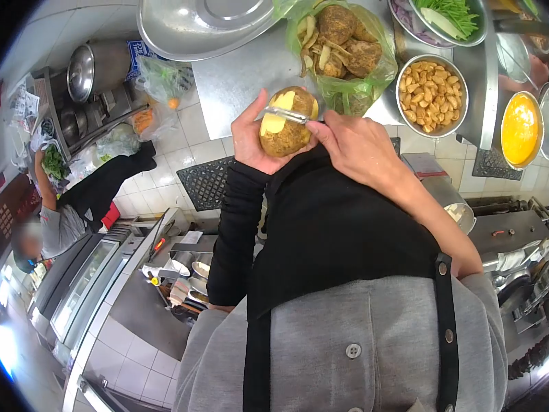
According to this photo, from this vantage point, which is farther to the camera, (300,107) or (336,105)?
(336,105)

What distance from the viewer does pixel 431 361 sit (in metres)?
0.105

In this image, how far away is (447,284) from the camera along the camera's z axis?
0.528ft

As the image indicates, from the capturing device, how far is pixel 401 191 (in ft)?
0.830

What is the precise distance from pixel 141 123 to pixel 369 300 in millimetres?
1804

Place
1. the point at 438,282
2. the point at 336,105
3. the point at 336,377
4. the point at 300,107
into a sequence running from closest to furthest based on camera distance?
the point at 336,377, the point at 438,282, the point at 300,107, the point at 336,105

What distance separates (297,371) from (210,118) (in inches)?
20.73

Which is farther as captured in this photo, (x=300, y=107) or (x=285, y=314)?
(x=300, y=107)

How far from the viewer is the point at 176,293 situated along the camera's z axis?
2.958 ft

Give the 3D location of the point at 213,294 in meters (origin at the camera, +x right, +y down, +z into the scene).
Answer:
(-0.116, 0.162, 0.357)

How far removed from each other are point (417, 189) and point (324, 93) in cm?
24.4

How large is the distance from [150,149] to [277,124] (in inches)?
70.78

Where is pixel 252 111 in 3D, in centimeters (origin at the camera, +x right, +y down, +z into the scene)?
(-3.3, -13.6, 28.4)

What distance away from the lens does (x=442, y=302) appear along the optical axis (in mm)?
146

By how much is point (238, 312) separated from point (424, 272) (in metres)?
0.220

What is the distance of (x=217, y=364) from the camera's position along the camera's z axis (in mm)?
165

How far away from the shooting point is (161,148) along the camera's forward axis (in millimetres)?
1599

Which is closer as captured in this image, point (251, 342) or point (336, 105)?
point (251, 342)

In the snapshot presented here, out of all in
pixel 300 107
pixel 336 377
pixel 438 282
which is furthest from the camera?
pixel 300 107

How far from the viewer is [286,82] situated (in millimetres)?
395

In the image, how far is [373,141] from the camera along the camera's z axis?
0.247 metres

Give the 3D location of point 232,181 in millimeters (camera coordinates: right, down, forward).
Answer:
(-67, -38, 327)

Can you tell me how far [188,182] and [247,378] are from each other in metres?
1.841
